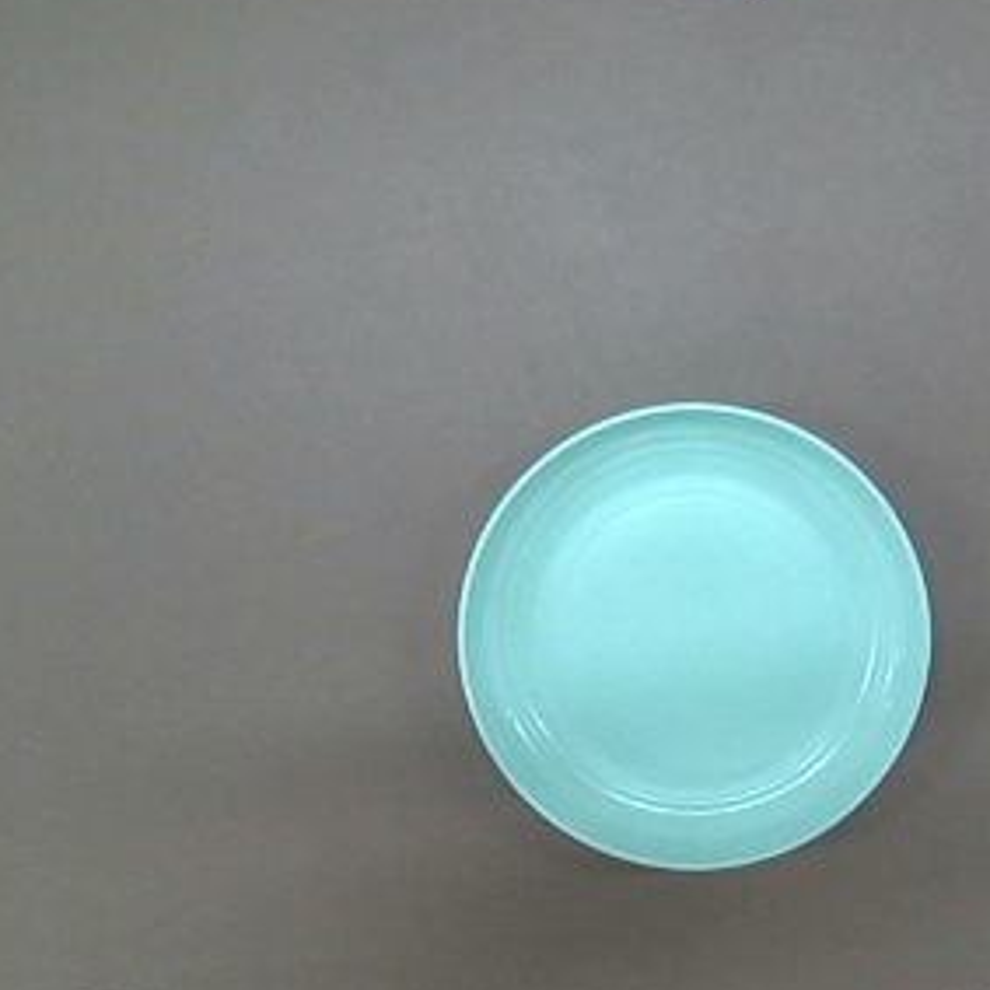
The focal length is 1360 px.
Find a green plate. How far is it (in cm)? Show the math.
Pixel: (694, 620)
Endpoints: (460, 636), (928, 636)
Size in pixels = 928 - 460 = 468 px
Real size ≈ 19.6 cm
Depth = focal length · real size / size in pixels = 1360 · 19.6 / 468 = 57.0 cm
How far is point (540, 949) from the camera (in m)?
0.61
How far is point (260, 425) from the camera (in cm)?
58.9
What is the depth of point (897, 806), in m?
0.60
